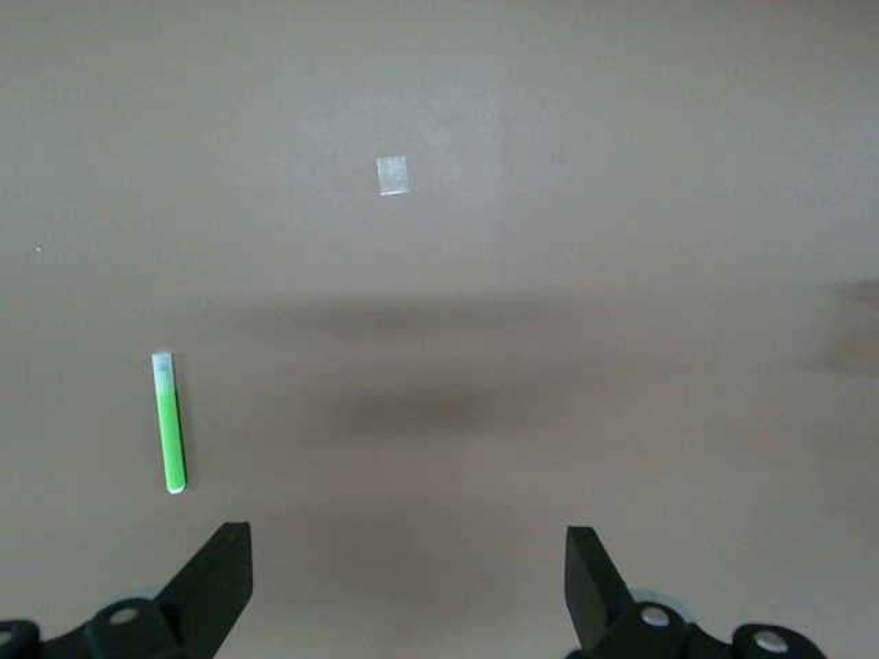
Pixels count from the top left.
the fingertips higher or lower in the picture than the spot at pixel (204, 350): lower
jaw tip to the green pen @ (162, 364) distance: 15 inches
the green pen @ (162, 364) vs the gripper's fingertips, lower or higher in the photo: higher
